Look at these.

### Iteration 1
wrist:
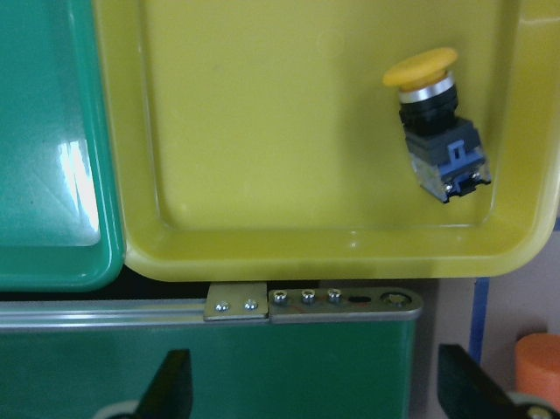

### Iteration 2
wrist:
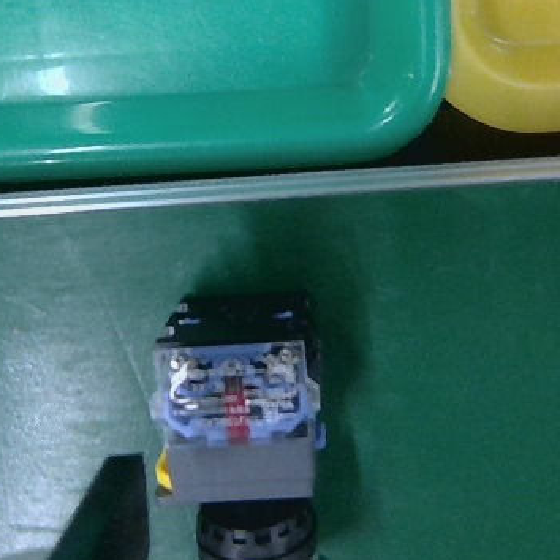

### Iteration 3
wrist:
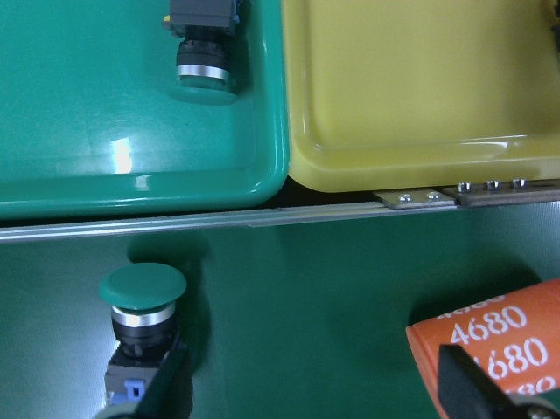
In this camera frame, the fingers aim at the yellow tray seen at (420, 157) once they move up.
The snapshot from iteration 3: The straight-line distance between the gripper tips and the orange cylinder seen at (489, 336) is 4.8 in.
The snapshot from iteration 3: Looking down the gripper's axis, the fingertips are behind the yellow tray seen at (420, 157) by 3.7 in.
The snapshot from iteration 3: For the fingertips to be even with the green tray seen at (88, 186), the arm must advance 3.9 in.
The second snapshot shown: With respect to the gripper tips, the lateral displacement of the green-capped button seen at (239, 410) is 1.2 in to the left.
